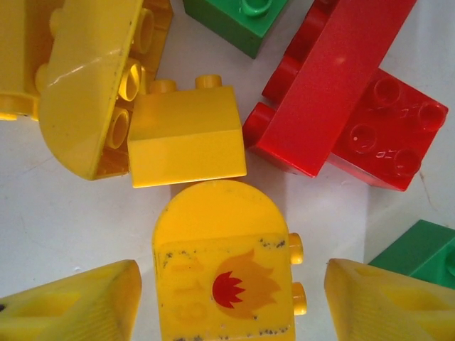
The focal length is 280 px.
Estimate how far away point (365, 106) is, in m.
0.086
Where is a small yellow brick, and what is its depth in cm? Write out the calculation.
Pixel: (186, 135)
Edge pixels: (128, 137), (240, 124)
Size in pixels = √((240 - 128)² + (137 - 124)²) = 113 px
Actual size ≈ 3.1 cm
Distance = focal length × actual size / size in pixels = 280 × 3.1 / 113 = 7.7 cm
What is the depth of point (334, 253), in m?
0.111
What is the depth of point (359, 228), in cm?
11.1
